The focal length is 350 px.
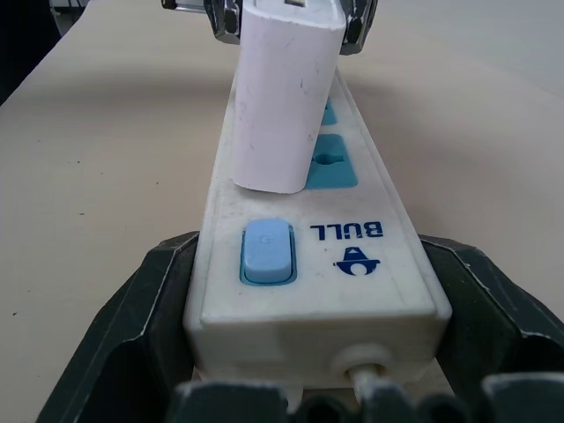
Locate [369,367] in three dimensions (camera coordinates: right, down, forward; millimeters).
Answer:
(20, 34, 76)

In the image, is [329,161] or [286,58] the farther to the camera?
[329,161]

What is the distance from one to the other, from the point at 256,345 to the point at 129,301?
0.026m

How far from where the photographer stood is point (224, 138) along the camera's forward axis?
123 mm

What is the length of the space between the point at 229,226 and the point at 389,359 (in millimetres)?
47

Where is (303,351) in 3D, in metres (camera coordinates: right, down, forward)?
(0.005, 0.029, 0.073)

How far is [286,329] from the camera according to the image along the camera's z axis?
6.9 cm

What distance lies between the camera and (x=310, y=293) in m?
0.071

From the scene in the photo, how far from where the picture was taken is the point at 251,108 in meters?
0.081

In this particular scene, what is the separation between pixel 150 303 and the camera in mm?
62

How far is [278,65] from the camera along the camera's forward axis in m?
0.074

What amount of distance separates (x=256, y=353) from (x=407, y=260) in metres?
0.038

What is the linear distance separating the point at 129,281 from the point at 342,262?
44mm

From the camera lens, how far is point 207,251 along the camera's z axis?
8.1 centimetres

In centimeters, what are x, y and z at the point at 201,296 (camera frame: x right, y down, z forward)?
(-1.6, 1.8, 7.2)

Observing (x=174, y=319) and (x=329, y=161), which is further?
(x=329, y=161)

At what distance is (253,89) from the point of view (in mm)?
77

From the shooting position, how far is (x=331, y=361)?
0.075 m

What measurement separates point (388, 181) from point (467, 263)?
36 millimetres
